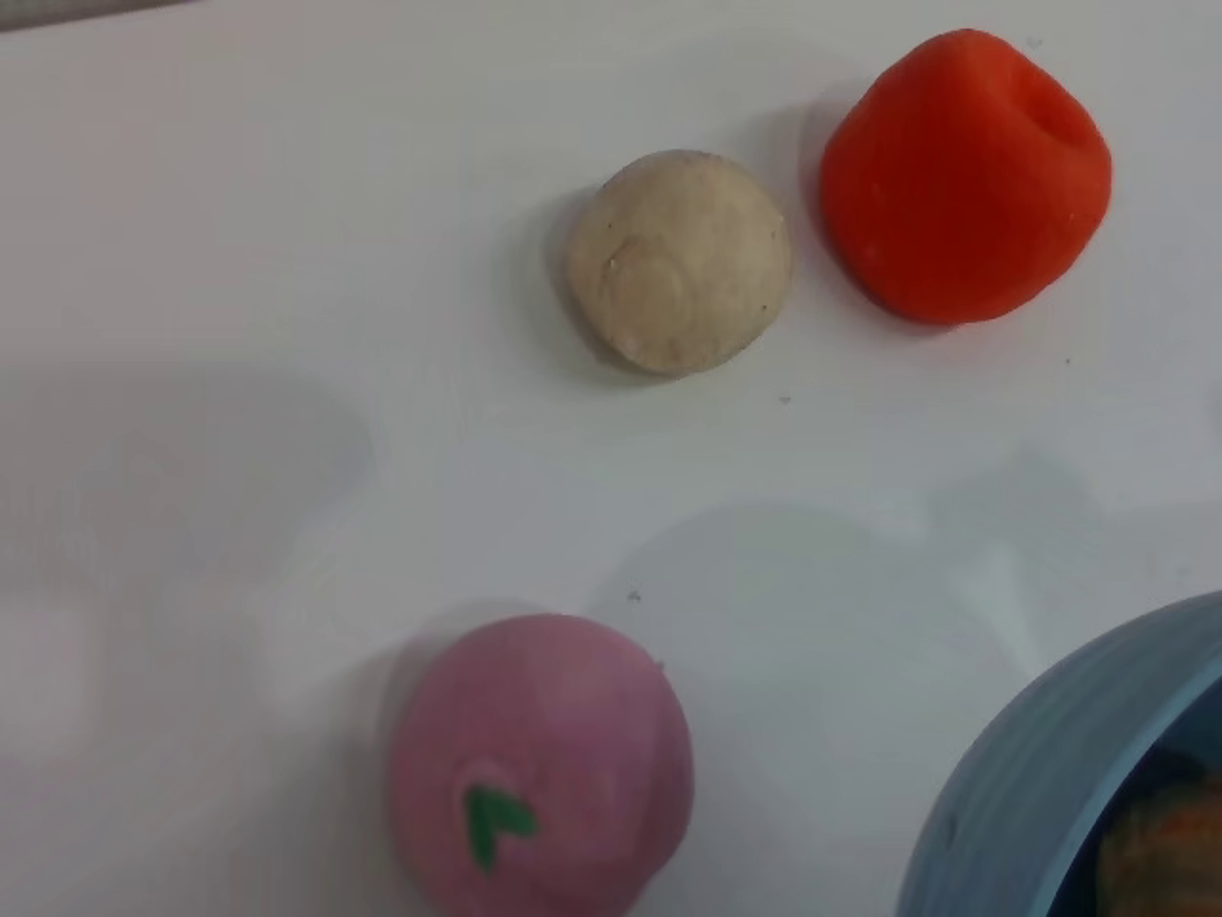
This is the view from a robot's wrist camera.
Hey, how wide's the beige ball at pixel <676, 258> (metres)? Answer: about 0.057m
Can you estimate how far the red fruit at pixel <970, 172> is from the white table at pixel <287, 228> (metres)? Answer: about 0.183m
